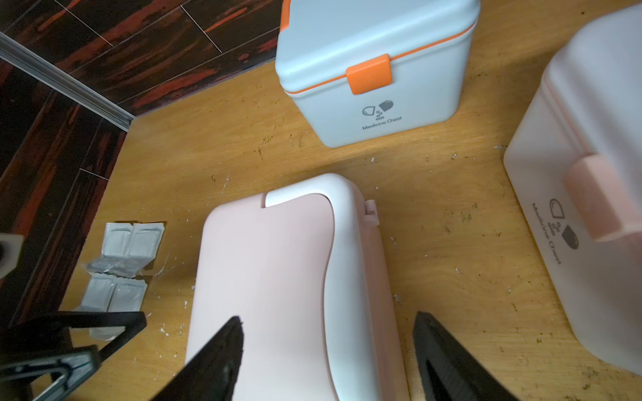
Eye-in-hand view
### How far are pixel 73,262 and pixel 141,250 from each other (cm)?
~33.2 cm

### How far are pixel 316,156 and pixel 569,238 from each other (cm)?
~31.2 cm

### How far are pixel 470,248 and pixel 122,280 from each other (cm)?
~61.8 cm

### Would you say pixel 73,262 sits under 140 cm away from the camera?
Yes

